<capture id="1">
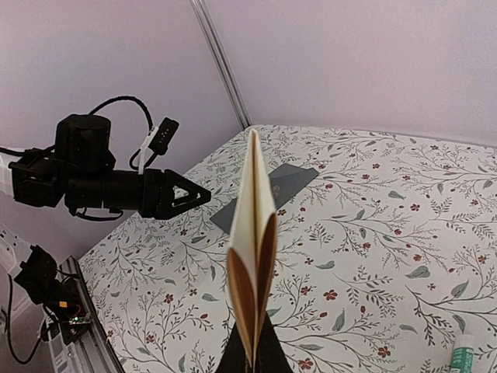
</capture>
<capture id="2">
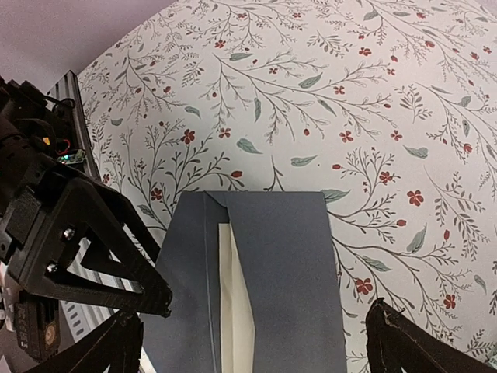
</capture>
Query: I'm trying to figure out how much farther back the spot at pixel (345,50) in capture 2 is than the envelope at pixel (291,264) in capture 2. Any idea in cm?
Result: 7.6 cm
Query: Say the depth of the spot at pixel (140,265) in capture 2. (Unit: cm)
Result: 12.3 cm
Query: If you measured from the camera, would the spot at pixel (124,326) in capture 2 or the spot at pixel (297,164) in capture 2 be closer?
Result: the spot at pixel (124,326) in capture 2
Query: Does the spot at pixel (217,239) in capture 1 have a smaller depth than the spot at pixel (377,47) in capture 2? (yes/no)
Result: no
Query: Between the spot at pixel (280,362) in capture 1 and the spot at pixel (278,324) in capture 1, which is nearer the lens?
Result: the spot at pixel (280,362) in capture 1
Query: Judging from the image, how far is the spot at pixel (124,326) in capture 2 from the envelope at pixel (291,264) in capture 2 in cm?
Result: 16.4 cm
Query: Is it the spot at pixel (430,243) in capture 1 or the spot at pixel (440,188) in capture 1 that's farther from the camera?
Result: the spot at pixel (440,188) in capture 1
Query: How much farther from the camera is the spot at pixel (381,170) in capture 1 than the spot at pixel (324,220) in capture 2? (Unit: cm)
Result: 23.9 cm
